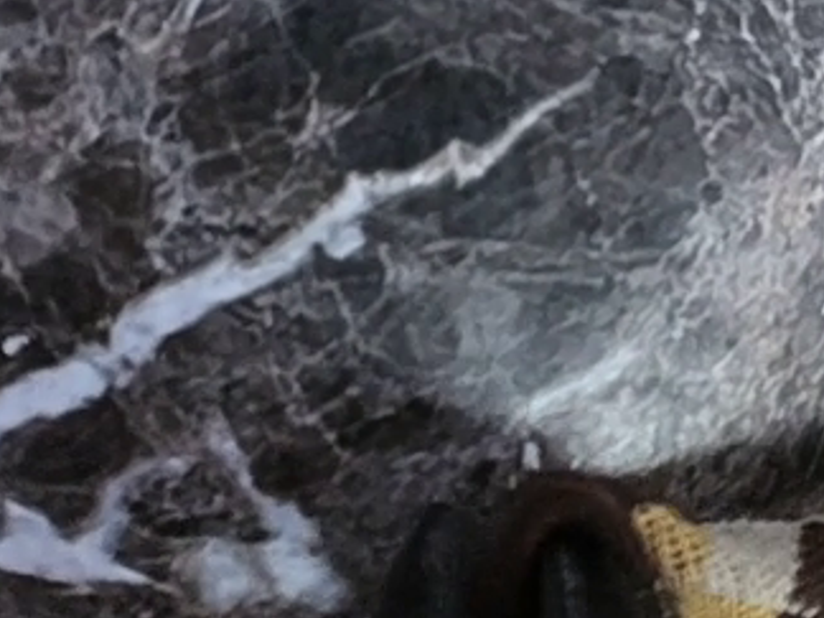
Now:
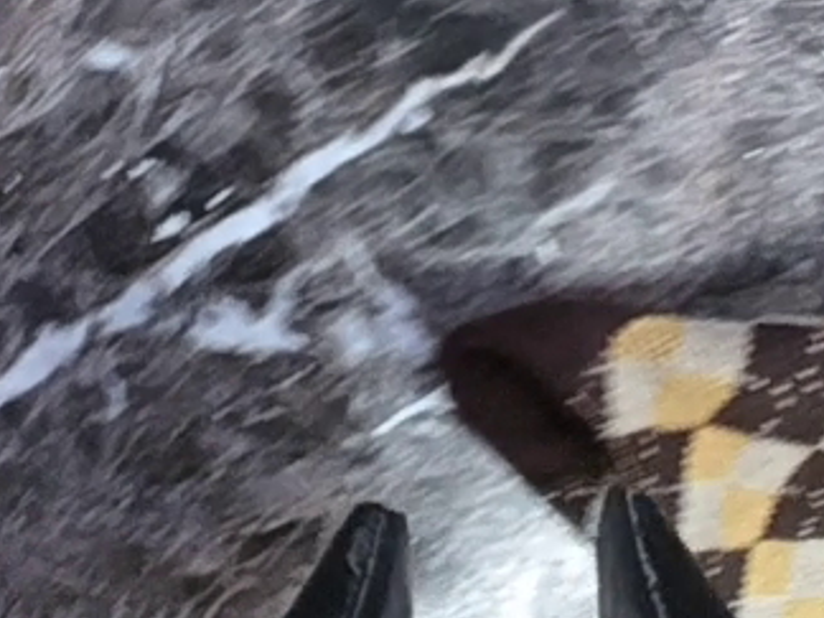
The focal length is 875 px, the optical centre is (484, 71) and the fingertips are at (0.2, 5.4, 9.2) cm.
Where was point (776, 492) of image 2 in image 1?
out of view
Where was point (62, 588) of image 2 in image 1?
out of view
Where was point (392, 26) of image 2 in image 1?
[324, 80]
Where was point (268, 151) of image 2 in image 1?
[101, 271]
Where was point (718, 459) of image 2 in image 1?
out of view
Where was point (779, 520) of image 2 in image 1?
out of view
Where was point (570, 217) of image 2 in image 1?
[575, 402]
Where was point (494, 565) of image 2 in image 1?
out of view
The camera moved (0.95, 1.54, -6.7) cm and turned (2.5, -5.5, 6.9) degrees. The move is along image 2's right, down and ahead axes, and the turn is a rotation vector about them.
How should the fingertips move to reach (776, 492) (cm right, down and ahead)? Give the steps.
In image 1: out of view, so can't triangulate
Depth ≈ 14.3 cm
Right of the camera ≈ 5.4 cm
Down from the camera ≈ 7.8 cm
Offset = (right, down, depth) - fingertips = (5.4, 7.8, 14.3) - (0.2, 5.4, 9.2) = (5.2, 2.4, 5.1) cm
Is that point where the fingertips would close? no
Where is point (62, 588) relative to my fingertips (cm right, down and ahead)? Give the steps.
In image 1: out of view, so can't triangulate
Depth ≈ 12.7 cm
Right of the camera ≈ -7.7 cm
Down from the camera ≈ 9.4 cm
Offset = (right, down, depth) - fingertips = (-7.7, 9.4, 12.7) - (0.2, 5.4, 9.2) = (-7.9, 4.0, 3.5) cm
Is that point where the fingertips would close? no
